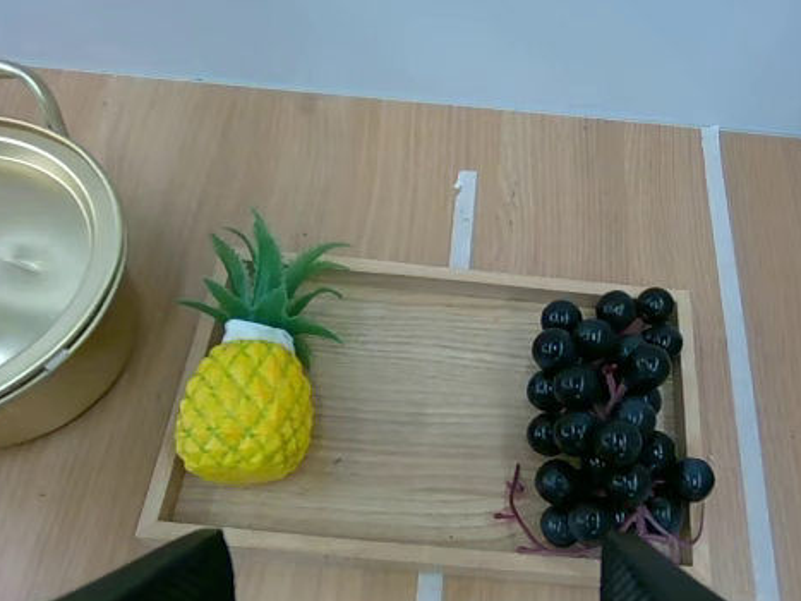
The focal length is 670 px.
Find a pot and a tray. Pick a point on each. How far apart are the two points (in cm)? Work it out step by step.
Pot: pixel (35, 294), depth ≈ 29.0 cm
Tray: pixel (386, 491), depth ≈ 32.6 cm
Offset in the image plane ≈ 17.6 cm
Depth offset = 32.6 − 29.0 = 3.6 cm
Straight-line distance = √(offset in the image plane² + depth offset²) = √(17.6² + 3.6²) = 18.0 cm
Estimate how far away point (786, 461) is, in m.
0.35
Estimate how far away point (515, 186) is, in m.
0.42
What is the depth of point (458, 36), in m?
0.40
